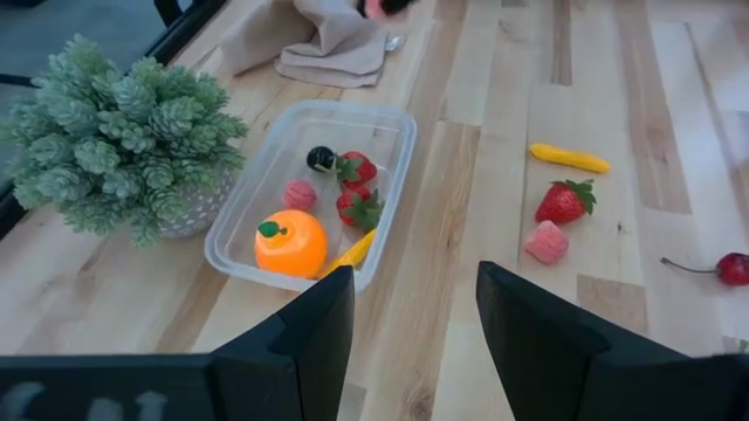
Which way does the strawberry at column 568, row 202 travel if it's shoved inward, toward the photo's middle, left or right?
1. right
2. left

2

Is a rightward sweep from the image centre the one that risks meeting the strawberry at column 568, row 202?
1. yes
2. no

1

